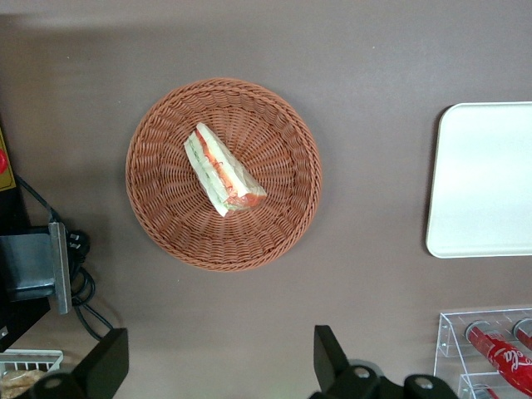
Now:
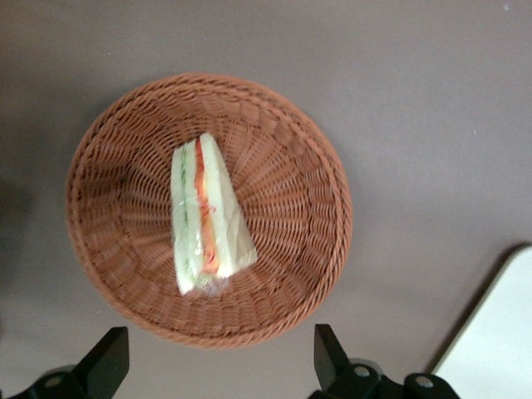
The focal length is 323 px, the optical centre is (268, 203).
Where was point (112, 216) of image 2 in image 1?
[162, 205]
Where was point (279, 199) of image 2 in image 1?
[263, 147]
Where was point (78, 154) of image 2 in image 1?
[128, 168]
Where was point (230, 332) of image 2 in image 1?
[269, 249]
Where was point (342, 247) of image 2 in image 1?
[314, 158]
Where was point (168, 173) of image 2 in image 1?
[186, 160]
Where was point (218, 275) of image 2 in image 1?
[239, 197]
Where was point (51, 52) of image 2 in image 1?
[84, 117]
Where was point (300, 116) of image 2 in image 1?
[251, 86]
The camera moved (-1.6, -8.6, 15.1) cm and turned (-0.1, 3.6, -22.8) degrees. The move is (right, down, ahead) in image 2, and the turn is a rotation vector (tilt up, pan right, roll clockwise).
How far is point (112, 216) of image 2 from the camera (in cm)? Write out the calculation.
In image 1: (162, 205)
Lens distortion: small
Corrected for the turn = (162, 205) rotated by (0.1, -3.6, 22.8) degrees = (147, 158)
Parallax in y = 158 - 216 = -58 px
Pixels from centre = 158 - 203 = -45 px
Depth = (focal length * move down - pixels from centre * move ahead) / parallax = (323 * (-8.6) - (-45) * 15.1) / (-58) = (-2777.8 - (-679.5)) / (-58) = -2098.3 / (-58) = 36.2 cm
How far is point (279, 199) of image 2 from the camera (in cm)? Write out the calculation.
In image 1: (263, 147)
Lens distortion: small
Corrected for the turn = (263, 147) rotated by (0.1, -3.6, 22.8) degrees = (265, 145)
Parallax in y = 145 - 199 = -54 px
Pixels from centre = 145 - 203 = -58 px
Depth = (focal length * move down - pixels from centre * move ahead) / parallax = (323 * (-8.6) - (-58) * 15.1) / (-54) = (-2777.8 - (-875.8)) / (-54) = -1902 / (-54) = 35.2 cm
